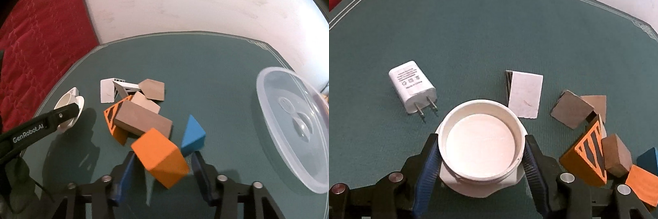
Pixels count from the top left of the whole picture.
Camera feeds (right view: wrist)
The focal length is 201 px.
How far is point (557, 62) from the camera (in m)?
0.24
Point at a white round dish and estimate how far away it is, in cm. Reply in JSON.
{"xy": [482, 147], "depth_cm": 11.2}
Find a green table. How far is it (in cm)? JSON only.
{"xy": [480, 22], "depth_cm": 27.8}
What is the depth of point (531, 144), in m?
0.10
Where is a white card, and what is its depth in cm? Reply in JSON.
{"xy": [526, 94], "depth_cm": 18.0}
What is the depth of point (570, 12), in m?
0.35
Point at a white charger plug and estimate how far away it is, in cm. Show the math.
Pixel: (414, 86)
Edges: (398, 95), (429, 80)
Size in pixels = sqrt((429 - 398)^2 + (95 - 80)^2) = 34 px
Actual size ≈ 2.9 cm
Depth = focal length * actual size / size in pixels = 201 * 2.9 / 34 = 17.1 cm
